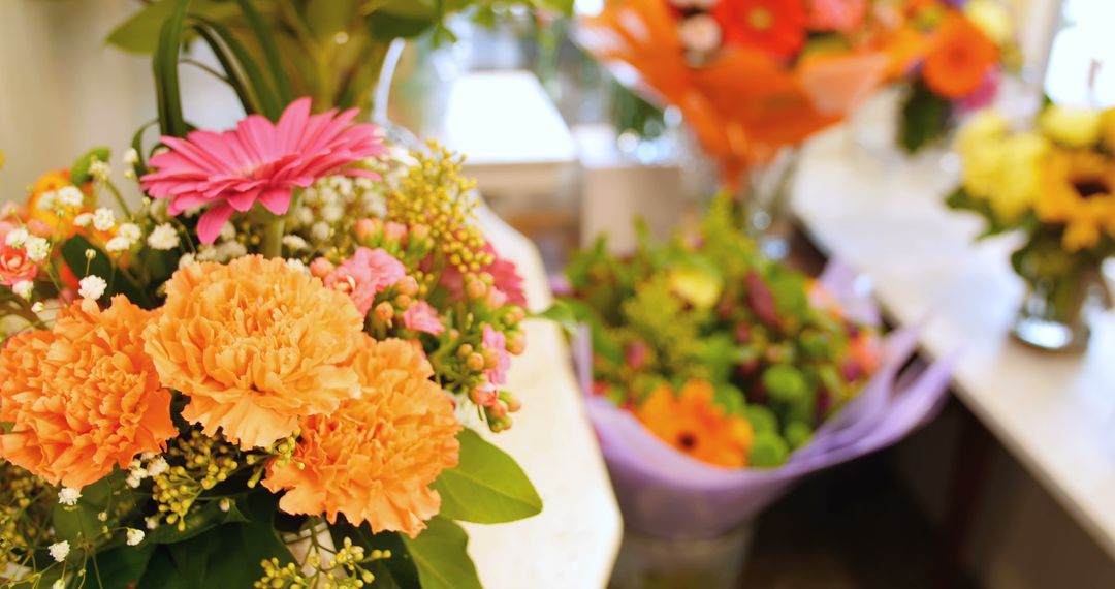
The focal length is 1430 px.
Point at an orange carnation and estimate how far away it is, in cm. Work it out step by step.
Location: (255, 347)
Edge pixels: (149, 327), (353, 372)
Size in the image = √((353 − 149)² + (372 − 327)²) = 209 px
Actual size ≈ 7.0 cm
Depth = focal length × actual size ÷ size in the image = 1430 × 7.0 ÷ 209 = 47.9 cm
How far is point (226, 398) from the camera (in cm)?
47.0
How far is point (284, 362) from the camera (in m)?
0.472
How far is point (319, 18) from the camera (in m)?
0.636
